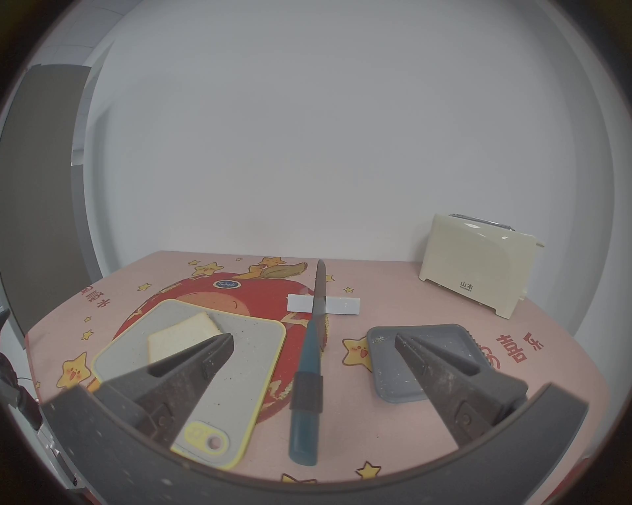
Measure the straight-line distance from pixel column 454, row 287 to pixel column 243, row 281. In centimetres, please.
About 44.8 centimetres.
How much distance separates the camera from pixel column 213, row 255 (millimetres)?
About 491 millimetres.
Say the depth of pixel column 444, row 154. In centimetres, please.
About 35.5 centimetres.
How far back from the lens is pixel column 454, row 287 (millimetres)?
About 290 millimetres.
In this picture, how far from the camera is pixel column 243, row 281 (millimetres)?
About 352 millimetres.
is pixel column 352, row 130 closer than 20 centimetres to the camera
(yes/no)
No.
